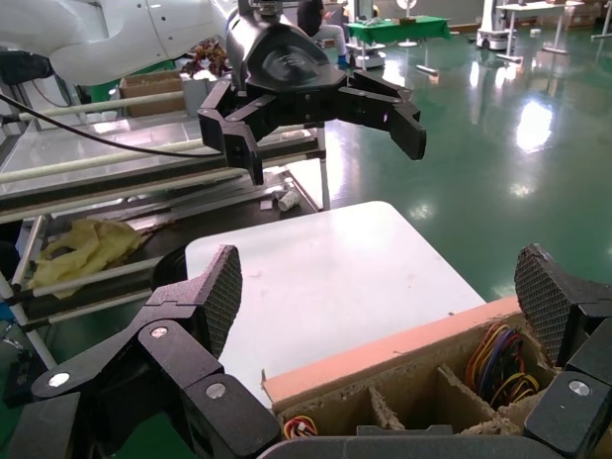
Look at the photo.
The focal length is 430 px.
the surface at (398, 40) to the surface at (425, 272) dist = 500.8 centimeters
the surface at (378, 313) / the surface at (395, 258) distance = 19.3 centimeters
distance camera to the surface at (398, 40) = 525.0 centimeters
the surface at (425, 272) or the surface at (79, 232) in front = The surface at (425, 272)
the surface at (599, 162) distance to camera = 291.9 centimeters
the surface at (381, 299) distance from viewpoint = 90.8 centimeters
the surface at (599, 162) to the surface at (381, 299) straight line = 288.4 centimeters
the surface at (378, 313) observed depth = 87.5 centimeters
